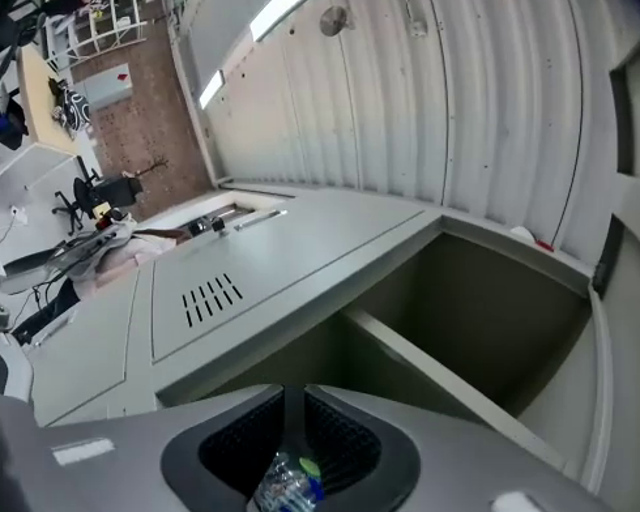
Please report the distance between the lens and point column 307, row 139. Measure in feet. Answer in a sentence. Point column 307, row 139 sits about 6.4 feet away.
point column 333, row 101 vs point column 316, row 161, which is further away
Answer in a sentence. Point column 316, row 161 is more distant.
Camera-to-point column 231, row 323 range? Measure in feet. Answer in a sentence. It's roughly 0.5 feet from the lens.
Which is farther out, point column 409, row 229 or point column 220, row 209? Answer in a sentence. Point column 220, row 209 is deeper.
